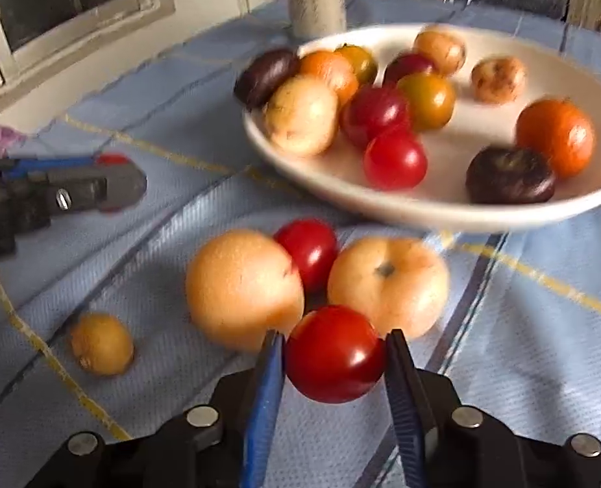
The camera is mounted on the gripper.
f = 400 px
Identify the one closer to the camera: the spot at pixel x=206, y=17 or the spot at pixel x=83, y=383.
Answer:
The spot at pixel x=83, y=383.
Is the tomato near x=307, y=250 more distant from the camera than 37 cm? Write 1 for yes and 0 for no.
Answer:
0
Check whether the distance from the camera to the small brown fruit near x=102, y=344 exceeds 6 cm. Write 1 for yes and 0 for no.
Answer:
1
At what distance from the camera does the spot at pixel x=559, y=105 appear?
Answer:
16.2 cm.
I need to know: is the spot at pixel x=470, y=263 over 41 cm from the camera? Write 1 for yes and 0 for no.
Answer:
0
